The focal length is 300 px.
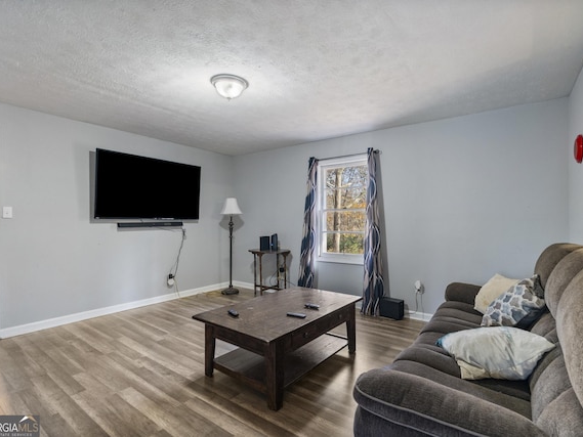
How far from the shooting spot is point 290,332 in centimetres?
202

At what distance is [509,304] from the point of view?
5.98 feet

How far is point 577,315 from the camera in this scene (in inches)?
34.9

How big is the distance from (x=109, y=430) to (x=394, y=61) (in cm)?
303

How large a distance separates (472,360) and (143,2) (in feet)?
8.40

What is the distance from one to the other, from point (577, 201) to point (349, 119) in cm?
226

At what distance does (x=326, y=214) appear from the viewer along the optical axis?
4.49 m

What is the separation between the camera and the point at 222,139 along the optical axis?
4.46 metres

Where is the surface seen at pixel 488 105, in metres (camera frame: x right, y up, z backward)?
(2.03, 1.16, -3.02)

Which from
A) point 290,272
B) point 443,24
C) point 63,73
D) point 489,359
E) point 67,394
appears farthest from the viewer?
point 290,272

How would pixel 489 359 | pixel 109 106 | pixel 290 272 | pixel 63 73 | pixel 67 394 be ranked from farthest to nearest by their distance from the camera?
pixel 290 272 > pixel 109 106 > pixel 63 73 > pixel 67 394 > pixel 489 359

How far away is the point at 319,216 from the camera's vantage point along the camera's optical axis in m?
4.48

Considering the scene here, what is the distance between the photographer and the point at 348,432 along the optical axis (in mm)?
1693

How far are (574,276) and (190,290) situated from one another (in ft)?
15.5

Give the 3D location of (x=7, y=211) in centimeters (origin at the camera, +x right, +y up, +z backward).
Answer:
(-292, 7, -321)

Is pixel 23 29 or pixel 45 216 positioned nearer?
pixel 23 29

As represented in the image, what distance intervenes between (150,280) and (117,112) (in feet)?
7.59

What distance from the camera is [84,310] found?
3.74 m

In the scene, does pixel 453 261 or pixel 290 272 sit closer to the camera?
pixel 453 261

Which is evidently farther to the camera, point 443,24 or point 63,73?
point 63,73

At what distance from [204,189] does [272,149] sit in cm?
133

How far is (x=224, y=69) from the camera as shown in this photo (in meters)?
2.37

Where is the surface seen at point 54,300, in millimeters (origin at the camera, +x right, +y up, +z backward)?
(-2693, -936, -3529)
